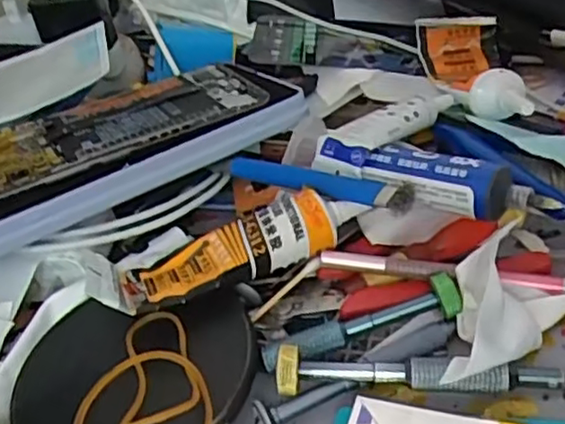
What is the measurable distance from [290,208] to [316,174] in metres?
0.029

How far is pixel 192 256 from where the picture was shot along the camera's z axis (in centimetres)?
29.6

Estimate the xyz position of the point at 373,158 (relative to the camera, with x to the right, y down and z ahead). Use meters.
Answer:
(0.042, -0.025, 0.310)

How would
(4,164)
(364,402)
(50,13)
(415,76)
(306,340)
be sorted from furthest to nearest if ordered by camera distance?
(50,13) > (415,76) > (4,164) > (306,340) > (364,402)

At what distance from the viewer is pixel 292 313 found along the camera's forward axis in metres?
0.288

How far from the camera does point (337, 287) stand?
29.8 centimetres

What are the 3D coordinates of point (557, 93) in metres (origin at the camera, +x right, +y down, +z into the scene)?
(0.172, -0.074, 0.425)

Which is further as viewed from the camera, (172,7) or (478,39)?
(172,7)

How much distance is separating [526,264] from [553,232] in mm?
40

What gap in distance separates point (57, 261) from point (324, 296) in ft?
0.409

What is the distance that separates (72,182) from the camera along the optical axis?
1.040 ft

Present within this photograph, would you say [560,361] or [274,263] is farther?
[274,263]

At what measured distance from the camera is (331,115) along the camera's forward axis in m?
0.403

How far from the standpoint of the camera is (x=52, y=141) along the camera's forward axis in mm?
346

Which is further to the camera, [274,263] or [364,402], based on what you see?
[274,263]

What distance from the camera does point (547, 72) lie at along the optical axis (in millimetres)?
434

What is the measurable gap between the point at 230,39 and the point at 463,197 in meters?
0.223

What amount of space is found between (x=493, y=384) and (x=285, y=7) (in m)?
0.310

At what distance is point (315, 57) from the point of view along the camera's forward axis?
0.420 m

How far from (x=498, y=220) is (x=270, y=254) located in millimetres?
99

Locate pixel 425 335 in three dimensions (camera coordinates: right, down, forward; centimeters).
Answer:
(5.6, 4.9, 26.6)

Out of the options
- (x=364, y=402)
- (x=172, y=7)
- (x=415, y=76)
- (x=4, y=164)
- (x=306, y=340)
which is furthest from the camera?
(x=172, y=7)

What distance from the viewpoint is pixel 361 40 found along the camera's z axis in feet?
1.446
